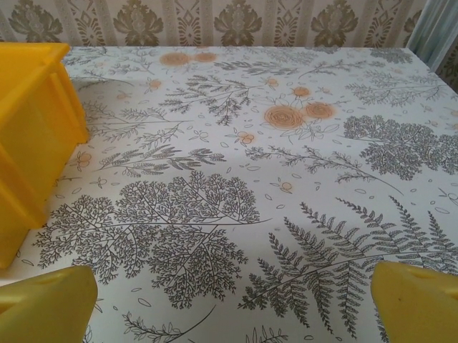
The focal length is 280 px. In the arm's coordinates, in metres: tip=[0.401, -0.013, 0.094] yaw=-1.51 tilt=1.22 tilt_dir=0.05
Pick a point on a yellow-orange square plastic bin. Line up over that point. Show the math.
Yellow-orange square plastic bin: pixel (41, 113)
Spot straight below the gripper: (232, 341)
Offset right in the image ≈ -0.132 m
Offset up in the image ≈ 0.126 m
Image right, in the arm's axes = (cos(yaw), sin(yaw)) = (cos(-1.51), sin(-1.51)) = (0.061, -0.998)
Image up, in the arm's axes = (-sin(yaw), cos(yaw)) = (0.998, 0.061)
Move = offset right × image right + offset up × image up = -0.132 × (0.061, -0.998) + 0.126 × (0.998, 0.061) = (0.118, 0.139) m
Target = tip + move = (0.401, -0.013) + (0.118, 0.139) = (0.519, 0.126) m
Length of the move = √(0.118² + 0.139²) = 0.182 m
Lined up to begin with (within 0.02 m)? 0.182 ≥ 0.02, so no
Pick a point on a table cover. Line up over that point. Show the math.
Table cover: pixel (242, 185)
Spot straight below the gripper: (232, 341)
Offset right in the image ≈ 0.010 m
Offset up in the image ≈ 0.111 m
Image right, in the arm's axes = (cos(yaw), sin(yaw)) = (cos(-1.51), sin(-1.51)) = (0.061, -0.998)
Image up, in the arm's axes = (-sin(yaw), cos(yaw)) = (0.998, 0.061)
Move = offset right × image right + offset up × image up = 0.010 × (0.061, -0.998) + 0.111 × (0.998, 0.061) = (0.111, -0.003) m
Target = tip + move = (0.401, -0.013) + (0.111, -0.003) = (0.512, -0.016) m
Length of the move = √(0.111² + (-0.003)²) = 0.111 m
Lined up to begin with (within 0.02 m)? 0.111 ≥ 0.02, so no
